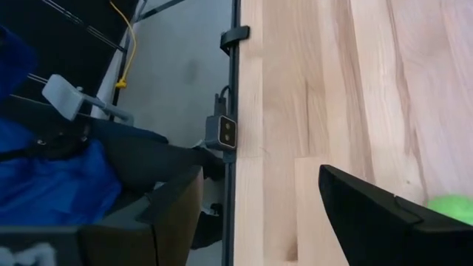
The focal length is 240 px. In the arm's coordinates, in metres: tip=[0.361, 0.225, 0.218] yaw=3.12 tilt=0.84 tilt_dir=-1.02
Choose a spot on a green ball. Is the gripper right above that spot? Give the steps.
Green ball: at (454, 205)
Spot straight below the gripper: (340, 199)
Gap right in the image ≈ 0.100 m
Gap up in the image ≈ -0.009 m
Image right, in the arm's axes = (cos(yaw), sin(yaw)) = (cos(3.12), sin(3.12)) = (-1.000, 0.022)
Image up, in the arm's axes = (-sin(yaw), cos(yaw)) = (-0.022, -1.000)
Move = gap right × image right + gap up × image up = 0.100 × (-1.000, 0.022) + (-0.009) × (-0.022, -1.000) = (-0.100, 0.011) m
Goal = tip + move = (0.361, 0.225) + (-0.100, 0.011) = (0.261, 0.236) m
Distance to move = √((-0.100)² + 0.011²) = 0.101 m
Lined up (within 0.02 m)? 0.101 ≥ 0.02, so no
